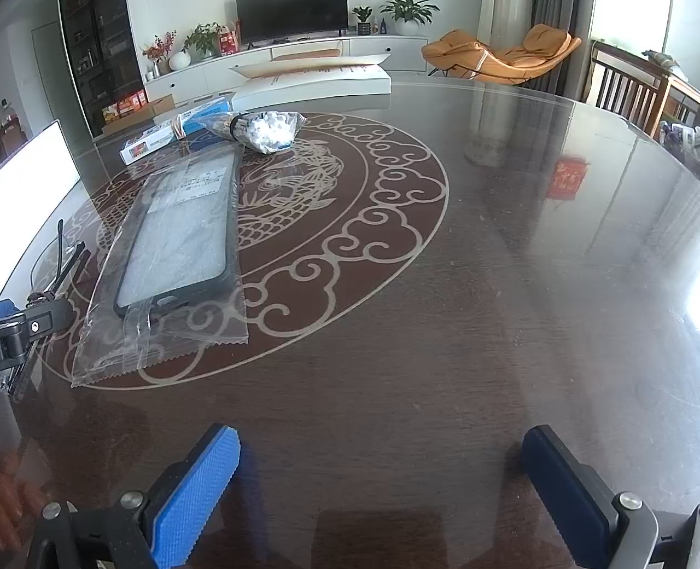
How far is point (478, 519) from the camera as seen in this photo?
9.3cm

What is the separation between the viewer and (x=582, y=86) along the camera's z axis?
1557 millimetres

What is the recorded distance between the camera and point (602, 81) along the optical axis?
136.2 centimetres

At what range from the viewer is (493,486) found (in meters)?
0.10

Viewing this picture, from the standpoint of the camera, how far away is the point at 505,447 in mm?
112

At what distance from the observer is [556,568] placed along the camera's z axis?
7.0 centimetres

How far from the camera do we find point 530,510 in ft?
0.30

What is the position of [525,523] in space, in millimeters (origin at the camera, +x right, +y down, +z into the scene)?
(65, 90, 88)

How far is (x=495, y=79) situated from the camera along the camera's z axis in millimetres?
1560

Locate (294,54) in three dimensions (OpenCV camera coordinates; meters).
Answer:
(-0.486, -1.833, 2.131)

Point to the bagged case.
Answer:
(179,240)
